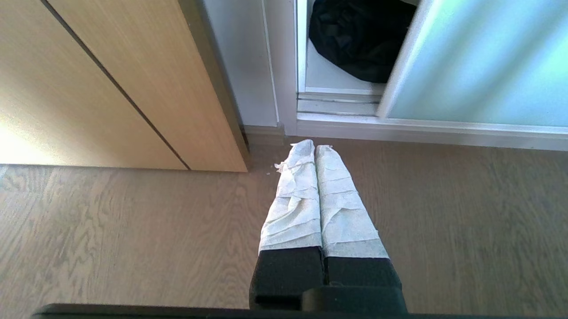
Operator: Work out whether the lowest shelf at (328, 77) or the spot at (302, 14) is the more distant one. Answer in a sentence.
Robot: Between the lowest shelf at (328, 77) and the spot at (302, 14), the object deeper in the scene is the lowest shelf at (328, 77).
